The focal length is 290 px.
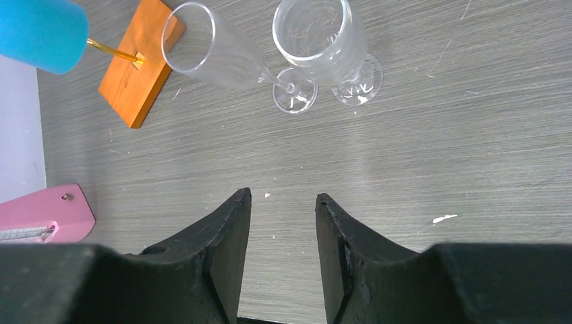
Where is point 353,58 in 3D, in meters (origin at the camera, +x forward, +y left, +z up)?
(0.234, -0.053, 0.084)

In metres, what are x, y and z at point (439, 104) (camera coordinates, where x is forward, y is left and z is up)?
(0.336, -0.176, 0.067)

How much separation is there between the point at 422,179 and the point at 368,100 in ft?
0.386

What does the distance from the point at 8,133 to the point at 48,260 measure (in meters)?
0.913

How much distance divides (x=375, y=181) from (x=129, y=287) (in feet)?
1.160

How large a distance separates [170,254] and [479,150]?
1.152 feet

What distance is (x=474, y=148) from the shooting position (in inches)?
12.72

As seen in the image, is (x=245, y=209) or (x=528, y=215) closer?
(x=245, y=209)

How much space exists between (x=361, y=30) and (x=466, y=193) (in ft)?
0.733

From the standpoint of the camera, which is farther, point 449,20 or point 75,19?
point 449,20

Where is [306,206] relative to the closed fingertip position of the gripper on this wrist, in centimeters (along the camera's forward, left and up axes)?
(25.8, -2.9, -4.3)

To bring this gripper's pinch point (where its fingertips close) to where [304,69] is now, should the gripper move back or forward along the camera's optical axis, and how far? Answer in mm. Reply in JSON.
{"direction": "forward", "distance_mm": 79}

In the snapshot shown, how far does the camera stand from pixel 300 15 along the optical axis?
0.229 metres

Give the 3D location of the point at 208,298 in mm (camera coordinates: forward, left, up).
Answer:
(69, 19, -32)

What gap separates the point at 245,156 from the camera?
0.447m

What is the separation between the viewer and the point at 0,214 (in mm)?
501

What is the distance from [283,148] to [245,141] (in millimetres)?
65

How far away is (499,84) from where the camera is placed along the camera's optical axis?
0.312 meters

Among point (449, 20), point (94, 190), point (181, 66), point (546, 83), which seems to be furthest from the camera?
point (94, 190)

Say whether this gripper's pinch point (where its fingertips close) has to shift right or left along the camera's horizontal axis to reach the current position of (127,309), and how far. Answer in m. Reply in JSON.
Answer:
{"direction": "left", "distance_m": 0.019}

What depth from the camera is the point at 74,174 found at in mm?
631

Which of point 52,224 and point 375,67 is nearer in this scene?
point 375,67

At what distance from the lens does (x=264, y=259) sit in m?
0.438

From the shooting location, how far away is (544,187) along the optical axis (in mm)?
298

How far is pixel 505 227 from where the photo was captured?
313 mm

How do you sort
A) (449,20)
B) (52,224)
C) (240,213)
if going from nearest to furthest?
(240,213), (449,20), (52,224)

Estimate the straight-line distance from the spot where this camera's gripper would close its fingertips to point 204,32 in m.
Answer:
0.164
